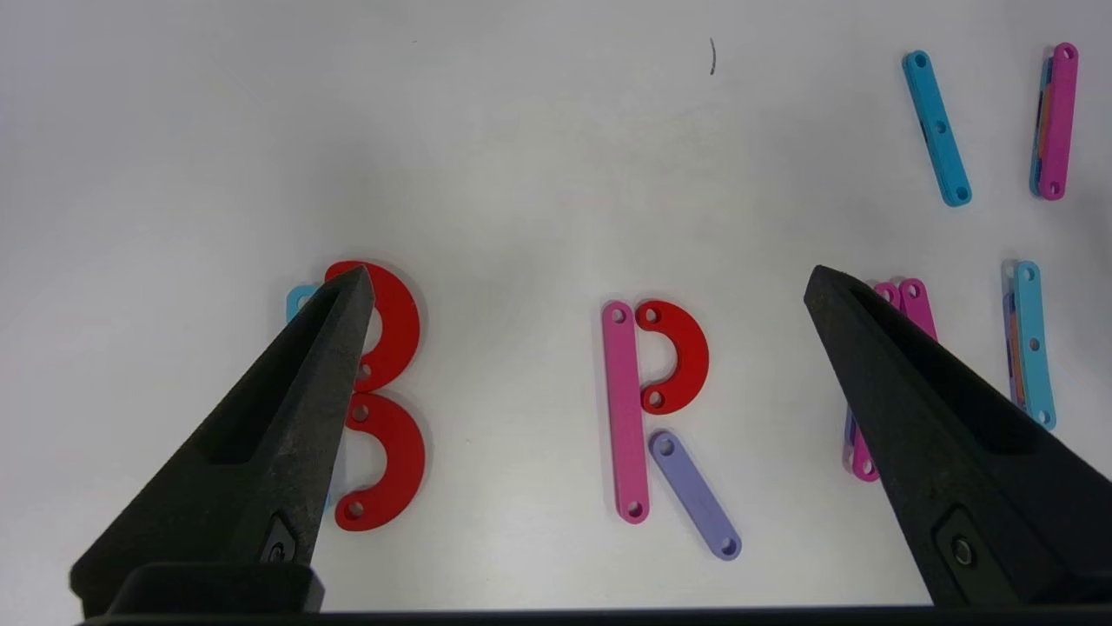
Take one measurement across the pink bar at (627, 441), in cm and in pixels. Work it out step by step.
Real size ~ 13.1 cm
Edge pixels: (617, 301), (634, 523)
Size in the image = sqrt((634 - 617)**2 + (523 - 301)**2) = 223 px
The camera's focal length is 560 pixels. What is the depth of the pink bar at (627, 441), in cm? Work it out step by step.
Depth = focal length * real size / size in the image = 560 * 13.1 / 223 = 32.9 cm
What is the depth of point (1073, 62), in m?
0.436
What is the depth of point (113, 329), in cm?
29.0
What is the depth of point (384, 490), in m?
0.301
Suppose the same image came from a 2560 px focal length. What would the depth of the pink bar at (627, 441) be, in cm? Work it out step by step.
Depth = focal length * real size / size in the image = 2560 * 13.1 / 223 = 150.4 cm
